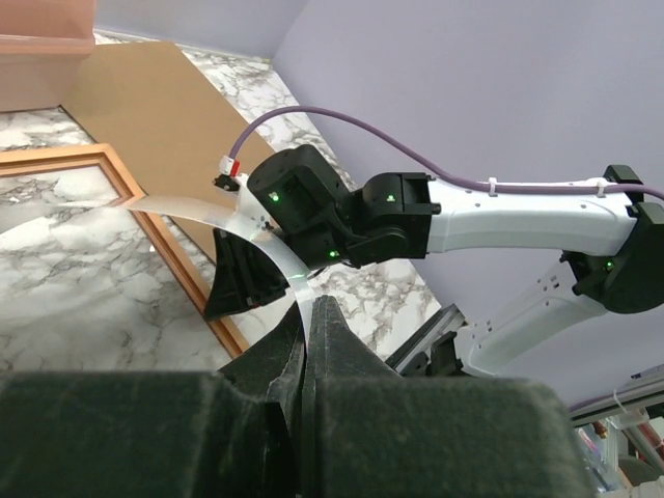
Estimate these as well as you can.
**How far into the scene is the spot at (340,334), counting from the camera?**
Roughly 0.103 metres.

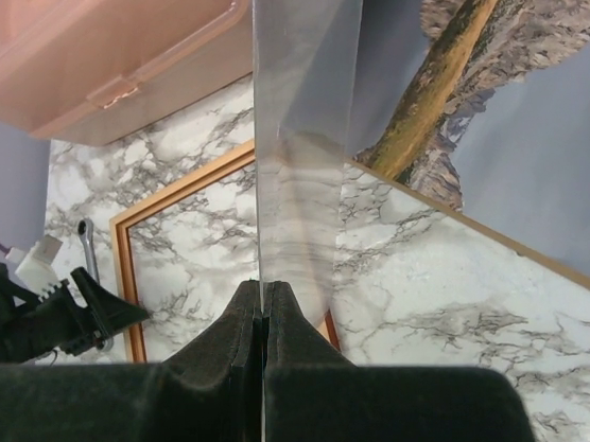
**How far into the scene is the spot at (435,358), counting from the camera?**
Roughly 0.400 metres.

